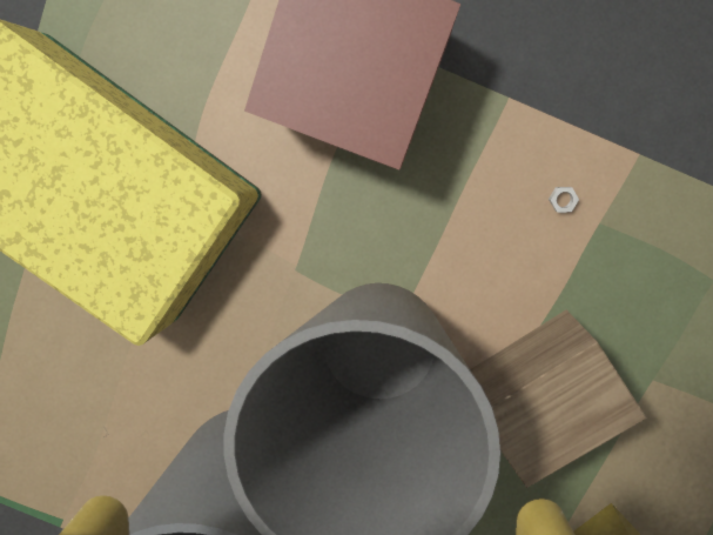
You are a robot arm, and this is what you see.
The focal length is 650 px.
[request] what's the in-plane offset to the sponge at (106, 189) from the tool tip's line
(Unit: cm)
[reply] left 8.5 centimeters and up 7.0 centimeters
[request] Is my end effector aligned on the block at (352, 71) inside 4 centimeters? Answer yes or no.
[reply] no
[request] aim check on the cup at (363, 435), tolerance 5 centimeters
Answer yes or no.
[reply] yes
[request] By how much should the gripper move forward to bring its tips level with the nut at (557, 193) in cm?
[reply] 13.0 centimeters
